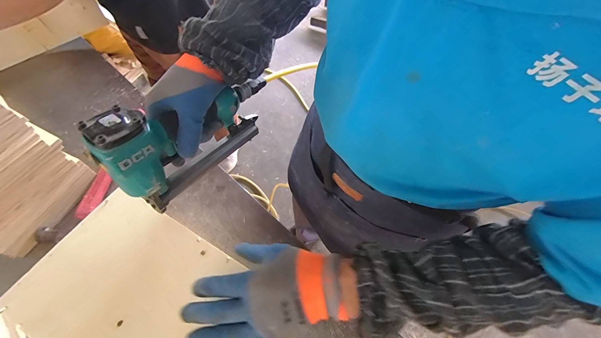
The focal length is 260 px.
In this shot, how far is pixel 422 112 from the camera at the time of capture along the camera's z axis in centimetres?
24.0

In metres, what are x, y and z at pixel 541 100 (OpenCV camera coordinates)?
(0.160, -0.046, 0.174)

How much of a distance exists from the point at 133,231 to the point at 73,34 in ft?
2.510

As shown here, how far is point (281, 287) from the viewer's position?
28.9 cm

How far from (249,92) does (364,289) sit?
12.88 inches

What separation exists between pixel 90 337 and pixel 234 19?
436mm

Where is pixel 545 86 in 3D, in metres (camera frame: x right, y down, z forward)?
(0.158, -0.053, 0.168)

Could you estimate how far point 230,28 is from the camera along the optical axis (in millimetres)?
331

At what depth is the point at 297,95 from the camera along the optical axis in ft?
5.621

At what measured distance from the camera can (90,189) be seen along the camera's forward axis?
52.4cm

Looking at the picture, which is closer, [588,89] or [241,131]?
[588,89]

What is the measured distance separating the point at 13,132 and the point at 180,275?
33.2cm

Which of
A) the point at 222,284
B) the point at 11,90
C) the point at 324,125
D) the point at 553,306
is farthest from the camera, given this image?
the point at 11,90

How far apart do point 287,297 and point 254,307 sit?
0.038m

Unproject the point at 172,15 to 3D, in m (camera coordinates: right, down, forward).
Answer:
(-0.460, -0.552, 0.937)

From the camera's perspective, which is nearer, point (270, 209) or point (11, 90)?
point (11, 90)

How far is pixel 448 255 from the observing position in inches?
11.09

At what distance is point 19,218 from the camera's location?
0.448 m

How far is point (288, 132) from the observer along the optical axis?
165.9 centimetres

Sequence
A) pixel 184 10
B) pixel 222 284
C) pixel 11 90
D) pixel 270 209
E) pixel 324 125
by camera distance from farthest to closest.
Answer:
pixel 270 209 → pixel 184 10 → pixel 11 90 → pixel 324 125 → pixel 222 284

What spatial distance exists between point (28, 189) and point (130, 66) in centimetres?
176.4

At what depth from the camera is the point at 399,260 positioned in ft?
0.977

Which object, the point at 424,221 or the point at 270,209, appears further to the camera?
the point at 270,209
